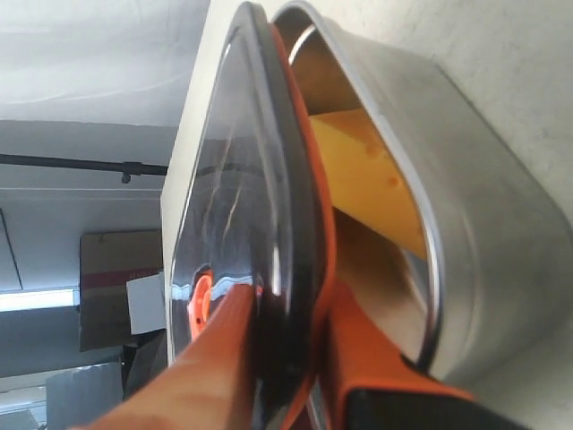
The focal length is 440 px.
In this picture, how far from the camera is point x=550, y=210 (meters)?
About 0.126 m.
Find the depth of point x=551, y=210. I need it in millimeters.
126 mm or so.
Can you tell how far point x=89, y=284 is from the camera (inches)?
Close to 65.4 in.
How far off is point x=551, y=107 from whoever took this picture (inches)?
Close to 5.1 in.
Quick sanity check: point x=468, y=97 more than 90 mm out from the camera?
Yep.
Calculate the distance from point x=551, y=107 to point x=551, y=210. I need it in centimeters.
Roughly 3.0 cm in a straight line.
